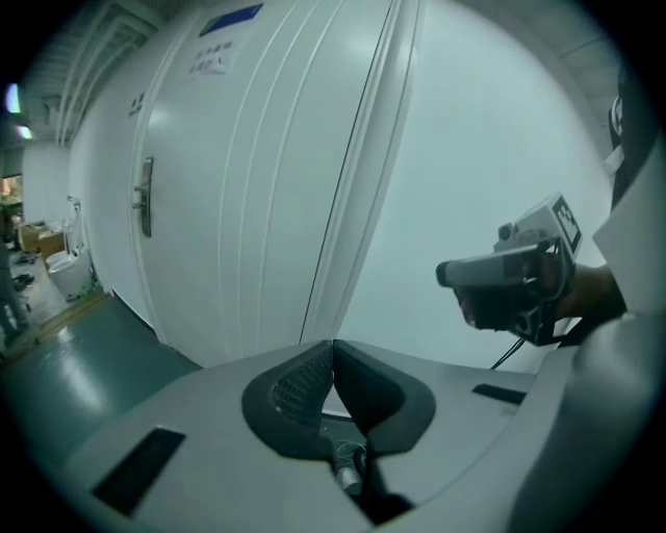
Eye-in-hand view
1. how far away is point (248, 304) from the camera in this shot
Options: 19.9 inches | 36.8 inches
19.9 inches
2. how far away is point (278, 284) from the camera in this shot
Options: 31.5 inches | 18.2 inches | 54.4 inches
18.2 inches
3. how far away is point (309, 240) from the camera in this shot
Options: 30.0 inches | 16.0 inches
16.0 inches
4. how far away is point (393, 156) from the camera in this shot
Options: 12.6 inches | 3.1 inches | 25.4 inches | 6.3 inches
12.6 inches
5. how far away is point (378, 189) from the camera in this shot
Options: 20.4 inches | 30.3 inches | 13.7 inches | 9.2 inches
13.7 inches
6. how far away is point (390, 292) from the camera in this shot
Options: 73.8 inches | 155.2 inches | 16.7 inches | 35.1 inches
16.7 inches
